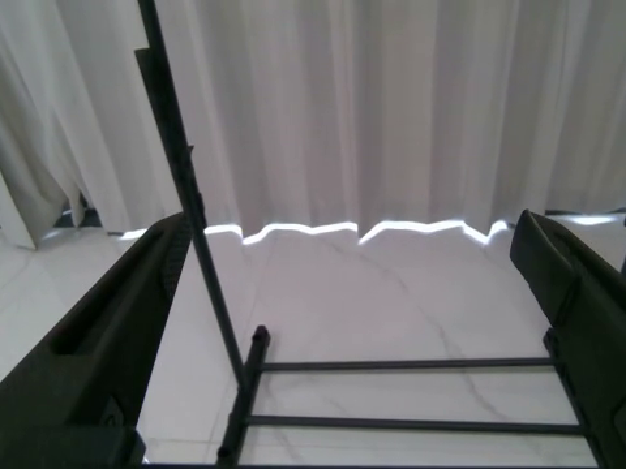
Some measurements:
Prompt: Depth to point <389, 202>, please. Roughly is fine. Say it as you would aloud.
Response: one hundred forty-nine centimetres

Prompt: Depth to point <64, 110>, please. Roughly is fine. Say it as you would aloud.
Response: one hundred thirty-five centimetres

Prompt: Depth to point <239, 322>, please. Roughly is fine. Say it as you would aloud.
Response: one hundred eighteen centimetres

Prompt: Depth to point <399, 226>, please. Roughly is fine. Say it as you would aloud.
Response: one hundred fifty-one centimetres

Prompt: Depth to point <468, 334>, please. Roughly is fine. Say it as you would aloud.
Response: one hundred eight centimetres

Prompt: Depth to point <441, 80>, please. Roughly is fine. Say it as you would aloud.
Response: one hundred twenty-four centimetres

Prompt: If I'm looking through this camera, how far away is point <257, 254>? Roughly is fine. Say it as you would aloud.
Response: one hundred forty-five centimetres

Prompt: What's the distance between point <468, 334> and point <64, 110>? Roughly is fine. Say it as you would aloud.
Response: one hundred thirty-nine centimetres

